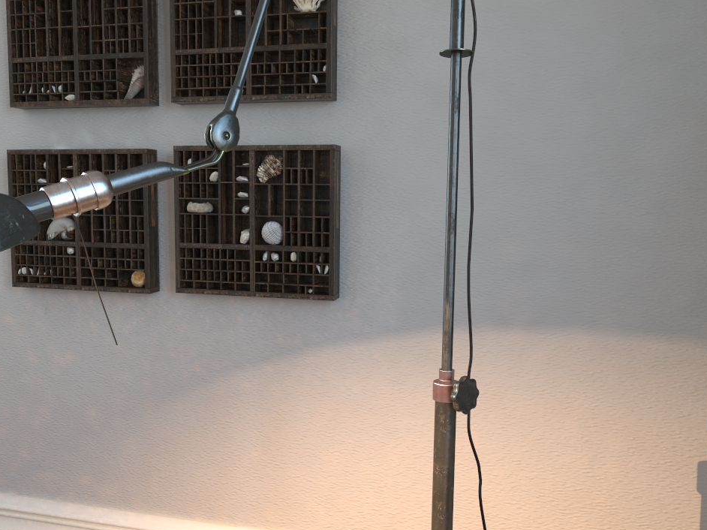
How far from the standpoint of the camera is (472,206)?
3.31ft

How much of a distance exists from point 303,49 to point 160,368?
3.31ft

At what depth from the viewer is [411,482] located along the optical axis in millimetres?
1814

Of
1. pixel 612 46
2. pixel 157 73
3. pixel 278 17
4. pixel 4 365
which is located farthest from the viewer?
pixel 4 365

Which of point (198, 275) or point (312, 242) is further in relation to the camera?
point (198, 275)

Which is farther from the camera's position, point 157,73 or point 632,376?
point 157,73

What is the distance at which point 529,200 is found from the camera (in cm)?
170

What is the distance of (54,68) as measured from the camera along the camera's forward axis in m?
1.93

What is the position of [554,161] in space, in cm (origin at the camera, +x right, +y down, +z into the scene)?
(51, -26, 169)

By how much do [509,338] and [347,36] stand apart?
913mm

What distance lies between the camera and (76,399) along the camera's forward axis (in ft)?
6.72

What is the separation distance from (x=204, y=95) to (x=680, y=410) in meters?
1.48

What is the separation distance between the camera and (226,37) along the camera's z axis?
1856mm

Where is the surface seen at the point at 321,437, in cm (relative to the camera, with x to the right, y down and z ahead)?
(-9, 48, 187)

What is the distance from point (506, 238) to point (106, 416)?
1.30m

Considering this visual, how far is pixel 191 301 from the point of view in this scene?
6.36ft

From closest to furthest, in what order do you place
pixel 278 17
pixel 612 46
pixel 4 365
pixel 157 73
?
pixel 612 46 < pixel 278 17 < pixel 157 73 < pixel 4 365

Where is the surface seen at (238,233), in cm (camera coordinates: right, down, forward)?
(-32, -9, 185)

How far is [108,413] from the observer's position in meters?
2.02

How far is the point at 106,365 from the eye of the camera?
6.62ft

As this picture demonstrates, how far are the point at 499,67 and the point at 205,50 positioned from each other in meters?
0.79

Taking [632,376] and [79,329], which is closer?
[632,376]

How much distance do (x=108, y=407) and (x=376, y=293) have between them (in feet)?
2.98
